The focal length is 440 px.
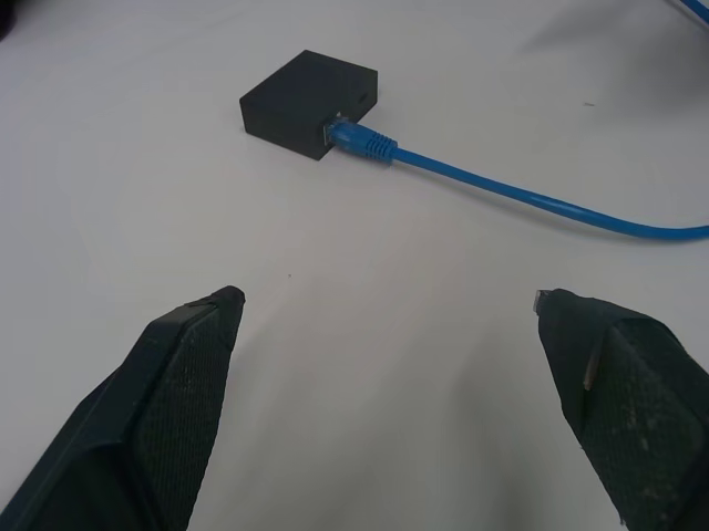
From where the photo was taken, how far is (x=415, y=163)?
0.622ft

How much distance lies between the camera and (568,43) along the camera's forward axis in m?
0.26

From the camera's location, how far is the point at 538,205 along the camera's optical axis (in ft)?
0.55

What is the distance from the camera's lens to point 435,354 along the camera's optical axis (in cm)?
14.1

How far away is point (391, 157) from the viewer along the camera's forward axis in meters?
0.19

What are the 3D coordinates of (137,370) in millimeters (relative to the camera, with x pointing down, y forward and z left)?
(16, 65, 33)

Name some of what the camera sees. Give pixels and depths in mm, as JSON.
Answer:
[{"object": "plug", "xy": [361, 141], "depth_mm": 194}, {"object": "box", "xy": [311, 102], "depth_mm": 202}]

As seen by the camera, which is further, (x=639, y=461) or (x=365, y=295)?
(x=365, y=295)

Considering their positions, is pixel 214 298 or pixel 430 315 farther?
pixel 430 315

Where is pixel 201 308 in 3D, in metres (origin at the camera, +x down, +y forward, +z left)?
(0.008, 0.085, 0.030)

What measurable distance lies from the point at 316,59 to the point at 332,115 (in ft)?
0.16

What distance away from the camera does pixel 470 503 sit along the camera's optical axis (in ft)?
0.37

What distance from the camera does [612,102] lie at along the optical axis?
0.23 meters

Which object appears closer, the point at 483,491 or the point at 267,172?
the point at 483,491

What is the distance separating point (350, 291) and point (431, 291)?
29mm

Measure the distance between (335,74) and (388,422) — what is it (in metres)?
0.17

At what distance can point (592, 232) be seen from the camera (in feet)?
0.56

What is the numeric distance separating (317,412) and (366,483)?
24mm
